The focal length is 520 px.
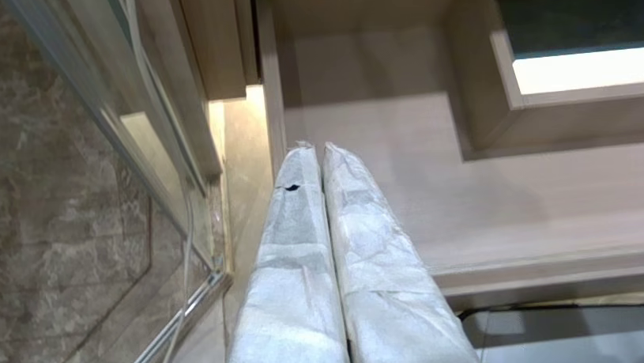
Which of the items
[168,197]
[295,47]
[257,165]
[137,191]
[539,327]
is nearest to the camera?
[168,197]

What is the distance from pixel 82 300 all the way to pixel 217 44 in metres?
0.47

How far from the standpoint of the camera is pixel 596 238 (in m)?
0.66

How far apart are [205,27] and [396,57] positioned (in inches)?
10.75

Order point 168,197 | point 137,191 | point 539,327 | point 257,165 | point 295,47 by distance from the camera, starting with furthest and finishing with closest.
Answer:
point 257,165, point 137,191, point 295,47, point 539,327, point 168,197

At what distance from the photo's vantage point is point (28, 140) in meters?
0.88

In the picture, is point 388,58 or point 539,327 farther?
point 388,58

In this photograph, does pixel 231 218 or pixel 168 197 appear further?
pixel 231 218

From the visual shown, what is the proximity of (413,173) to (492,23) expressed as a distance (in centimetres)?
19.9

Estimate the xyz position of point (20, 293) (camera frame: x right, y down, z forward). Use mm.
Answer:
(-493, 182, 779)

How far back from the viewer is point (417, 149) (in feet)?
2.23

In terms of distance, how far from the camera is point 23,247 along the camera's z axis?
2.652ft

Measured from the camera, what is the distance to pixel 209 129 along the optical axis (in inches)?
28.38

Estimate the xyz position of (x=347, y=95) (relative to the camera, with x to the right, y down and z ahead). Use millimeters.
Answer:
(31, -117, 698)

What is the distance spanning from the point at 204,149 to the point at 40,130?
36.3 cm

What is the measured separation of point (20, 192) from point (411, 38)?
0.70m

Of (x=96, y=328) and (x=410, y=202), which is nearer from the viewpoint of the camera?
(x=410, y=202)

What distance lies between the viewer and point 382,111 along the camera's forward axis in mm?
693

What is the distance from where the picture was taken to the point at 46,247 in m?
0.81

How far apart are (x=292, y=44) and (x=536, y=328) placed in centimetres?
48.2

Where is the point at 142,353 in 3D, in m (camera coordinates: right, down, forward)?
(-0.279, 0.267, 0.760)

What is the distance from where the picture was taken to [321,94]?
2.283ft

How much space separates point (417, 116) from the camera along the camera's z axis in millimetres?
695
